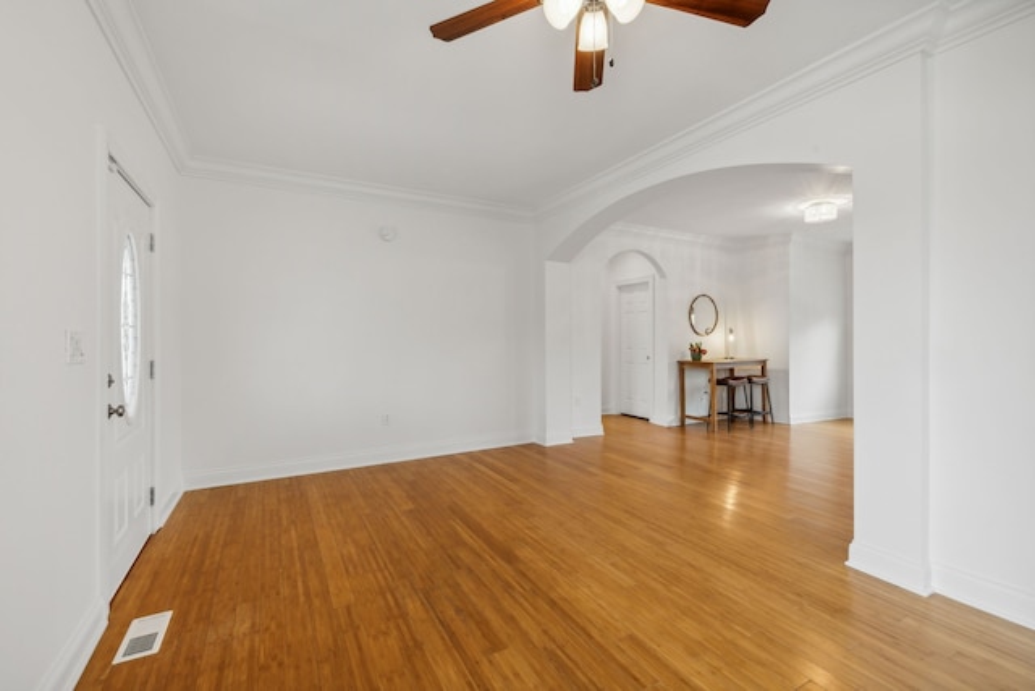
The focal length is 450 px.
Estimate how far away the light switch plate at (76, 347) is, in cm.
172.7
